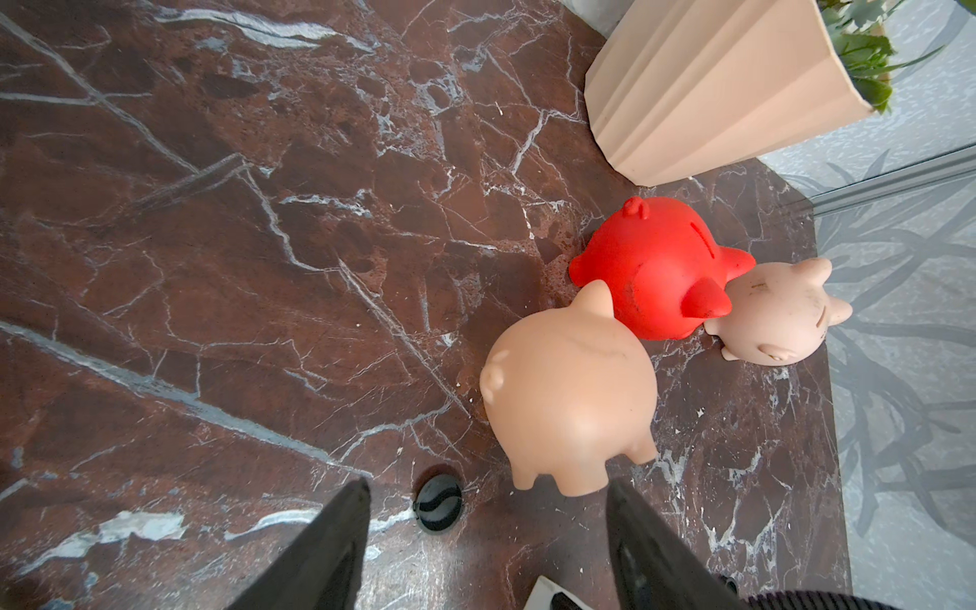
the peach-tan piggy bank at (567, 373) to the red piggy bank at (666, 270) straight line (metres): 0.126
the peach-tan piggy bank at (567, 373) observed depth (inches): 7.6
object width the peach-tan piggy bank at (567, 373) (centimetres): 10.6
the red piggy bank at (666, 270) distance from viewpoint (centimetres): 25.8
